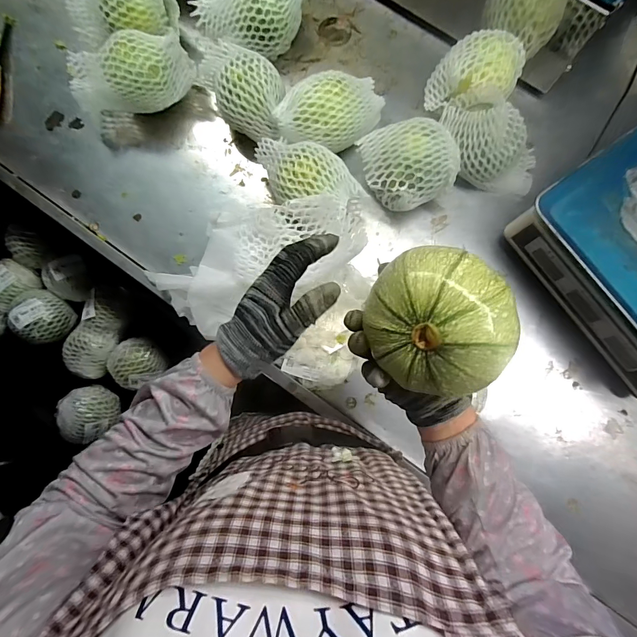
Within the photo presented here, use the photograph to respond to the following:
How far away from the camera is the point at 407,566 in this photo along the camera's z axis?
200 mm

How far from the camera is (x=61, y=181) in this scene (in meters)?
0.61

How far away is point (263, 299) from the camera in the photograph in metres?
0.31

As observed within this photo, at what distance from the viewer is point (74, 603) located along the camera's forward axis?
0.693 feet

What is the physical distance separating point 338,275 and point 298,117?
0.24 meters

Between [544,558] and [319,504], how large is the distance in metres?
0.21

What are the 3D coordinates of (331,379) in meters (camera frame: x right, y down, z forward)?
(0.020, 0.092, 0.546)

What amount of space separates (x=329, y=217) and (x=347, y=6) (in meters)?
0.43

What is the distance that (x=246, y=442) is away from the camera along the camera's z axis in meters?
0.45

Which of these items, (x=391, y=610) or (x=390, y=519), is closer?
(x=391, y=610)

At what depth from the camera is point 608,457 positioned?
533 mm

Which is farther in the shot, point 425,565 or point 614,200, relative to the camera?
point 614,200

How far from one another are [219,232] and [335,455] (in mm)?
351

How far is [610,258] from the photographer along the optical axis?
47.0 centimetres

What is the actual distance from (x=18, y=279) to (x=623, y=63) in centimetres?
118.1

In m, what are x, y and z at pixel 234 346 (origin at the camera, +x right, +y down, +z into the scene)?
(-0.071, 0.024, 0.308)

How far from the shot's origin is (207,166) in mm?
608

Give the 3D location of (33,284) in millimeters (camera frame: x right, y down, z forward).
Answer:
(-587, -69, 752)

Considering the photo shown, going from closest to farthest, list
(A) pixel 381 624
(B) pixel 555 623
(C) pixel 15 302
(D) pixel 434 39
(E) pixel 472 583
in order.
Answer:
(A) pixel 381 624
(E) pixel 472 583
(B) pixel 555 623
(D) pixel 434 39
(C) pixel 15 302

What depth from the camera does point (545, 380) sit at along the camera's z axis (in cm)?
55.2

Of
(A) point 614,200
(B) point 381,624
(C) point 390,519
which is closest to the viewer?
(B) point 381,624

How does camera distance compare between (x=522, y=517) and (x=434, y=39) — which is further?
(x=434, y=39)

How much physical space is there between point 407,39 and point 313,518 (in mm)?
739
